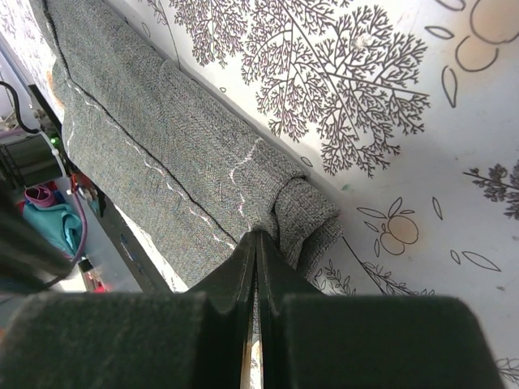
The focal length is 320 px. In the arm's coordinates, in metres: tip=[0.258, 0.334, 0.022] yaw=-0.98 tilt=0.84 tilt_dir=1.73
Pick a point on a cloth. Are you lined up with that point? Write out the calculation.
Cloth: at (181, 164)
Spot straight below the gripper: (270, 230)
Error right in the picture ≈ -0.058 m
Error up in the picture ≈ 0.020 m
Picture right, in the arm's axes = (cos(yaw), sin(yaw)) = (cos(-0.98), sin(-0.98)) = (0.557, -0.830)
Picture up, in the arm's axes = (-sin(yaw), cos(yaw)) = (0.830, 0.557)
Move = error right × picture right + error up × picture up = -0.058 × (0.557, -0.830) + 0.020 × (0.830, 0.557) = (-0.016, 0.059) m
New position = tip + move = (0.258, 0.334) + (-0.016, 0.059) = (0.242, 0.393) m
Distance to move = √((-0.016)² + 0.059²) = 0.061 m
Lined up (within 0.02 m)? 0.061 ≥ 0.02, so no
